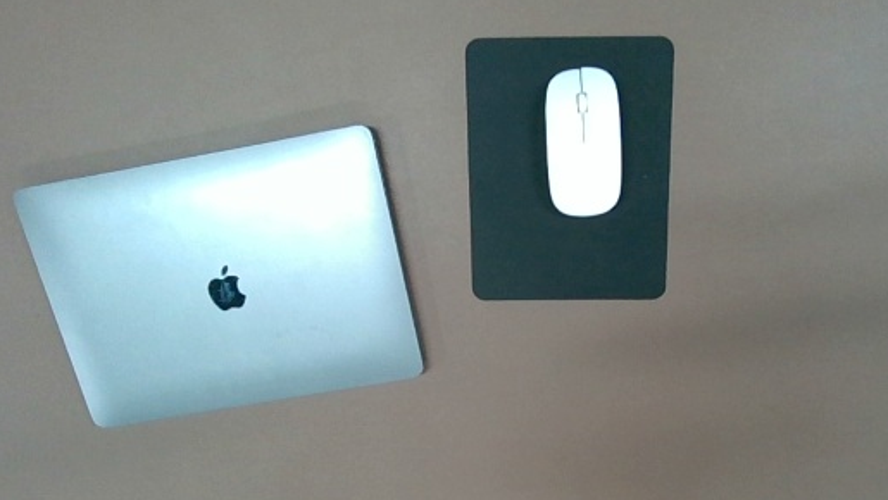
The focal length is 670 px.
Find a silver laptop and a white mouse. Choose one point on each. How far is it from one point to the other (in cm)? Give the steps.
Silver laptop: pixel (226, 278), depth: about 56.5 cm
White mouse: pixel (581, 95), depth: about 51.4 cm
Offset in the image plane: about 32.8 cm
Depth offset = 56.5 - 51.4 = 5.1 cm
Distance = sqrt(offset in the image plane^2 + depth offset^2) = sqrt(32.8^2 + 5.1^2) = 33.2 cm
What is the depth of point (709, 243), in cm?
56.4
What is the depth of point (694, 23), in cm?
52.2
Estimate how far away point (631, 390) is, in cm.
59.6
